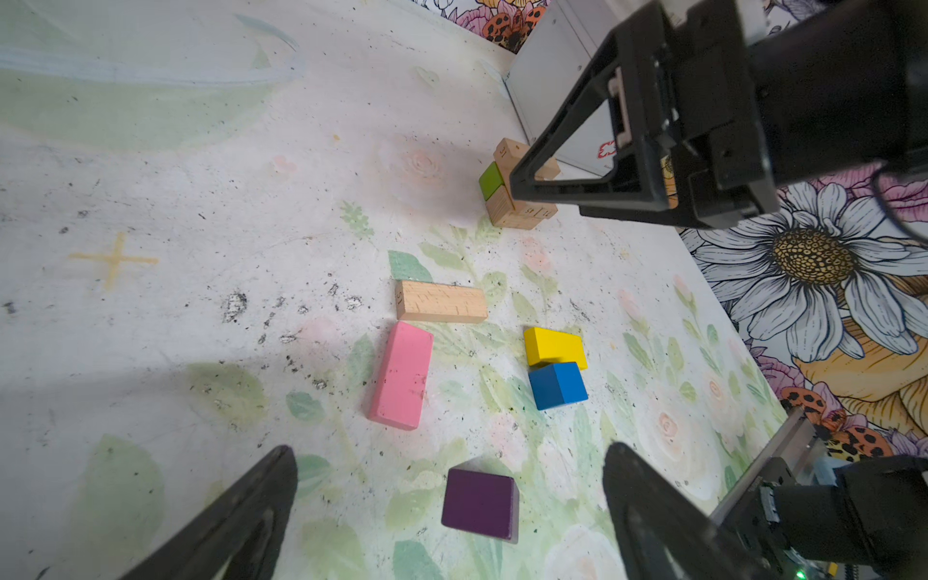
finger alignment to the green block at x=491, y=180:
46 mm to the right; 18 mm up
measured fingertip distance to the tan block at x=427, y=303:
154 mm
the purple block at x=481, y=496 offset from gripper (L/R):
19 mm to the right
required lateral move for the pink bar at x=407, y=357:
left
the green block at x=491, y=180 camera range:
356 mm
the pink bar at x=407, y=357 z-depth:
215 mm
